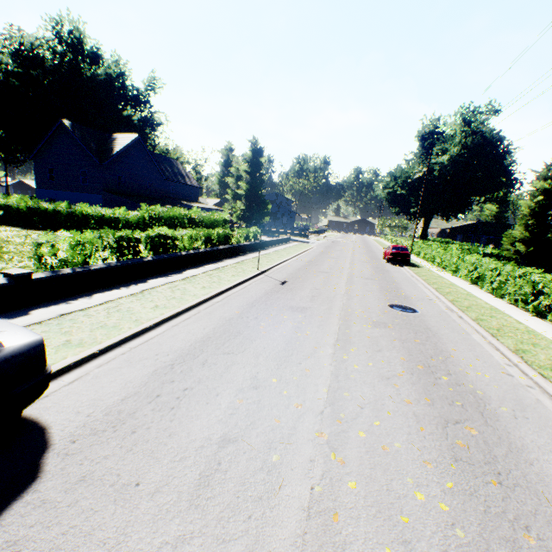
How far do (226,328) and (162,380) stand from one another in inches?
102

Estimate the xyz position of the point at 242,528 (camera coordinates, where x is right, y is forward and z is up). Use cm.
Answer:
(-32, 266, -244)

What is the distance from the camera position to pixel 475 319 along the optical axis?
394 inches

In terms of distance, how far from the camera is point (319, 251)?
95.6 ft

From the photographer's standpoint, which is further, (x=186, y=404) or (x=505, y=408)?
(x=505, y=408)

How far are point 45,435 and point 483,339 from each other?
34.5 ft

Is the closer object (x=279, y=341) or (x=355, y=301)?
(x=279, y=341)

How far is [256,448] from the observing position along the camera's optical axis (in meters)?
3.59

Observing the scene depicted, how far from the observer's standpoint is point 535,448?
4.13 meters

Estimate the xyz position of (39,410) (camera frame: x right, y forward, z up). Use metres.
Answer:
(-3.32, 3.87, -1.89)

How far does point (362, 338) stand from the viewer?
7504 millimetres

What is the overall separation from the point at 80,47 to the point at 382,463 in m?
62.1

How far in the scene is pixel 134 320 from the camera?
6902 millimetres

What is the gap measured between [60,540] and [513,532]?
4423 mm

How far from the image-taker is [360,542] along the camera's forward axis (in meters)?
2.65

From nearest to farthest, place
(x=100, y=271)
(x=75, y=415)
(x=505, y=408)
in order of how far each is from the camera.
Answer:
(x=75, y=415)
(x=505, y=408)
(x=100, y=271)

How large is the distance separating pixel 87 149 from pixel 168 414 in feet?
118

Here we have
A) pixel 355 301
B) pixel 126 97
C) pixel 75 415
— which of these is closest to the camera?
pixel 75 415

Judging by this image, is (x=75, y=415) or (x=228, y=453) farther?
(x=75, y=415)

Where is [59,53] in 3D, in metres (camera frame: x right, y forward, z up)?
(-32.30, 41.09, 33.07)

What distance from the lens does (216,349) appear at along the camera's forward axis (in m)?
6.08

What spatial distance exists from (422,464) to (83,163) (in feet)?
130

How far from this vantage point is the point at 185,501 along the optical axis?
9.37ft
